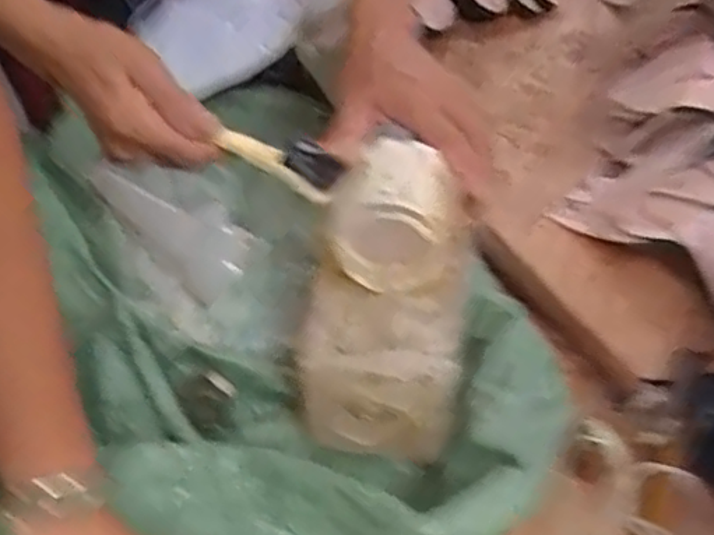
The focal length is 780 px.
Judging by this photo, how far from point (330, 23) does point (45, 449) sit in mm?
477

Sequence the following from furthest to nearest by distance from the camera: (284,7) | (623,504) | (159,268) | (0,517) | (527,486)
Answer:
(284,7)
(159,268)
(623,504)
(527,486)
(0,517)

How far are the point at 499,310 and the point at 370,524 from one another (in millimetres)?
204

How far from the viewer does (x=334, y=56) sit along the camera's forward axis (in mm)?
713

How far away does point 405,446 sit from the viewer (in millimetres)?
551

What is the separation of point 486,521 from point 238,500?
0.163 meters

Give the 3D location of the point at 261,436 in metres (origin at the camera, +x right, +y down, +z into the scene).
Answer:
(-0.075, 0.133, 0.599)

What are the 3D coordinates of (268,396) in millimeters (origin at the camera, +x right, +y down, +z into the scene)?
(-69, 101, 596)

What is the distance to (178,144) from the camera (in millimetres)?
473

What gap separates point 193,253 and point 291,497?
9.35 inches

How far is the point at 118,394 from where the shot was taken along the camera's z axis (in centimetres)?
56.5

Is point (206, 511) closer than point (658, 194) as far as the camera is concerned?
Yes

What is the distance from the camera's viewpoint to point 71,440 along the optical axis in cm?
38.5

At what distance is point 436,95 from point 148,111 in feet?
0.605

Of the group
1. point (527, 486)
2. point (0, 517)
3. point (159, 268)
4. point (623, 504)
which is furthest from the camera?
point (159, 268)

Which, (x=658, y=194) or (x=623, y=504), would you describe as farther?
(x=658, y=194)

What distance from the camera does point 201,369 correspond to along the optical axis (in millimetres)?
594

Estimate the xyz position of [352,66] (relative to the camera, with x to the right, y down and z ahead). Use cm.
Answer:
(-0.4, -13.7, 56.1)

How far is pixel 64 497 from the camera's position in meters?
0.375

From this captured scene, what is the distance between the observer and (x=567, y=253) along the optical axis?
72.0 centimetres

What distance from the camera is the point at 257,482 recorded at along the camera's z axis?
503 mm

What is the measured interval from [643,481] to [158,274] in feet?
1.369

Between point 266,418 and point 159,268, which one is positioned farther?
point 159,268
